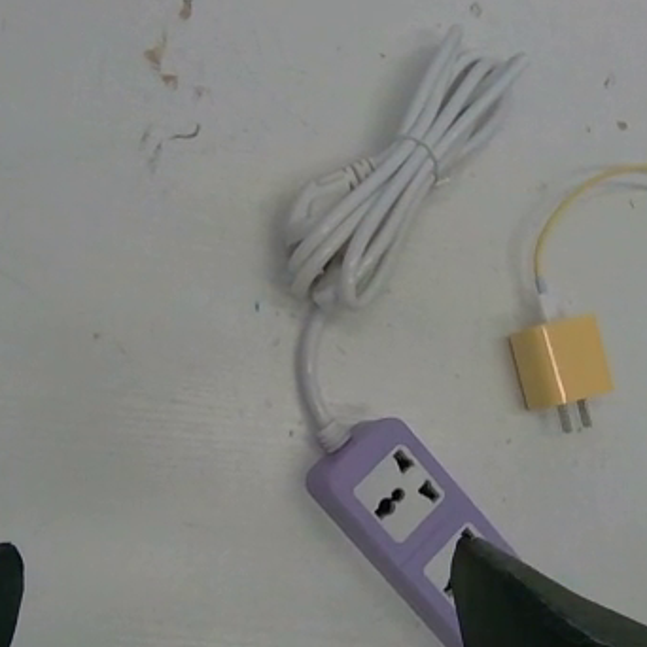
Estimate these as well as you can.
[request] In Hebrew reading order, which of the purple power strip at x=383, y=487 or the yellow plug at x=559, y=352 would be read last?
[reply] the purple power strip
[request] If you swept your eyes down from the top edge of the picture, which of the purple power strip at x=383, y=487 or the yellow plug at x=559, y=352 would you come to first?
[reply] the yellow plug
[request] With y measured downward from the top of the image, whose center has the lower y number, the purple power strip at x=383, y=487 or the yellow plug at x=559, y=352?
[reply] the yellow plug
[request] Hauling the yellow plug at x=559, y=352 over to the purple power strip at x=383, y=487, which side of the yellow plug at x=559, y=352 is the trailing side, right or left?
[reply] right
